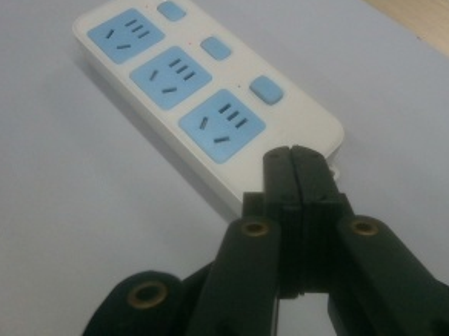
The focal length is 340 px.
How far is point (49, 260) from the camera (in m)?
0.166
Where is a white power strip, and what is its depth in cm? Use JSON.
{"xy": [223, 108], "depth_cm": 17.9}
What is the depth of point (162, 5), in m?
0.211
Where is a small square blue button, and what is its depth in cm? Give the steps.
Pixel: (265, 88)
Edges: (254, 79), (279, 100)
Apparent size = √((279 − 254)² + (100 − 79)²) = 33 px
Real size ≈ 1.9 cm
Depth = focal length × real size ÷ apparent size = 340 × 1.9 ÷ 33 = 19.6 cm
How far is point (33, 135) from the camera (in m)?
0.195
